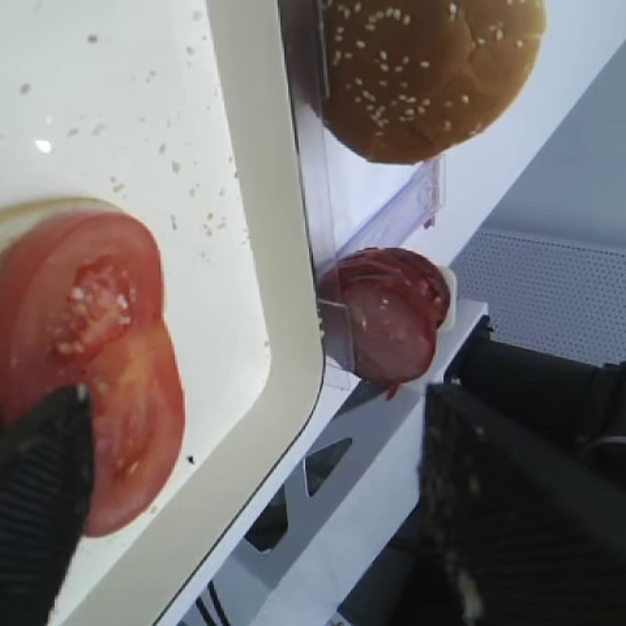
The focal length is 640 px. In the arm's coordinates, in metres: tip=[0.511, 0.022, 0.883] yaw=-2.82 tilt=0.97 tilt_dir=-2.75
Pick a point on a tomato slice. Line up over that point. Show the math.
Tomato slice: pixel (82, 352)
Going straight down, the gripper lands at: (39, 352)
Gap right in the picture ≈ 0.013 m
Gap up in the picture ≈ -0.005 m
Picture right, in the arm's axes = (cos(yaw), sin(yaw)) = (cos(-2.82), sin(-2.82)) = (-0.949, -0.316)
Picture up, in the arm's axes = (-sin(yaw), cos(yaw)) = (0.316, -0.949)
Move = gap right × picture right + gap up × picture up = 0.013 × (-0.949, -0.316) + (-0.005) × (0.316, -0.949) = (-0.014, 0.001) m
New position = tip + move = (0.511, 0.022) + (-0.014, 0.001) = (0.497, 0.023) m
Distance to move = √((-0.014)² + 0.001²) = 0.014 m
Lined up already (within 0.02 m)? 0.014 < 0.02, so yes
